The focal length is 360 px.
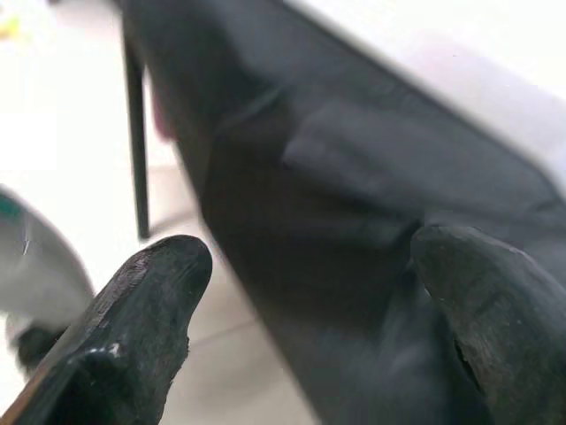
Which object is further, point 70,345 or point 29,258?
point 29,258

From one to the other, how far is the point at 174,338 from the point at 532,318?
0.068 meters

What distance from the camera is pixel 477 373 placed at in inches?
2.91

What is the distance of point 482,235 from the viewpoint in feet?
0.273

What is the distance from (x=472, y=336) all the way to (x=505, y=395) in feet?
0.036

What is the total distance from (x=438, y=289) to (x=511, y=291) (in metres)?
0.020

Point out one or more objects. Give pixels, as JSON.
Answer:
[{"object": "black cloth", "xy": [355, 220]}]

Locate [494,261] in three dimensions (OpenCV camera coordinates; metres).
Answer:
(0.043, 0.011, 0.073)

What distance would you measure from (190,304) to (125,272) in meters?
0.018

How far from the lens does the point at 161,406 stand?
0.072m

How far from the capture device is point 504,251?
73 millimetres

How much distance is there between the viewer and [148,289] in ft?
0.223

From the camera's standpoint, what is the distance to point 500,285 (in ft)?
0.231

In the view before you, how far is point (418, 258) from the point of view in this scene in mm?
97

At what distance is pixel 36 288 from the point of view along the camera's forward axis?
34.4 cm

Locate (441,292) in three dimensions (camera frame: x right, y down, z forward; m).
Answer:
(0.038, 0.020, 0.085)
